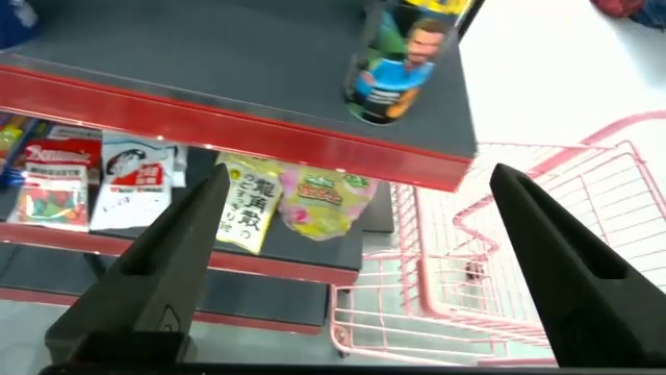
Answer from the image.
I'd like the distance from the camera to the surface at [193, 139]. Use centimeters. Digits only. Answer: 31.6
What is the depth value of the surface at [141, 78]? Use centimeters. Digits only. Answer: 28.9
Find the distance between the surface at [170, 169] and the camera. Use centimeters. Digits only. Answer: 66.0
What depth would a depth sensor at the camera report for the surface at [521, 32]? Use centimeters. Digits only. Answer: 222.8
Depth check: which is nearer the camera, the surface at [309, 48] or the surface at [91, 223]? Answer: surface at [309, 48]
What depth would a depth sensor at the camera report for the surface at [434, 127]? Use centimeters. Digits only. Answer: 33.1
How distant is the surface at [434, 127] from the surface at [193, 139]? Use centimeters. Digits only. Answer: 22.9
